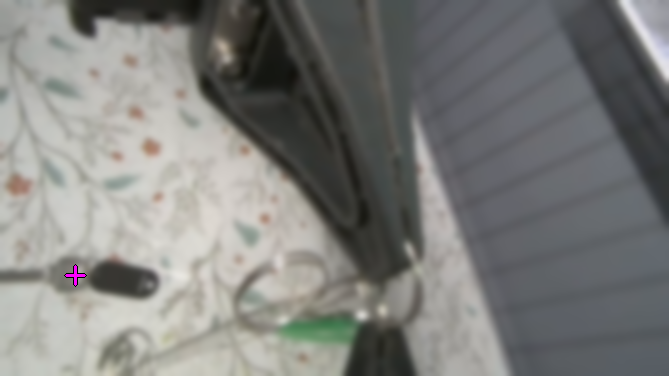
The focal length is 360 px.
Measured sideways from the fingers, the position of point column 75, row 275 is 23.1cm left.
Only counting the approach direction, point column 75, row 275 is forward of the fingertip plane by 14.5cm.
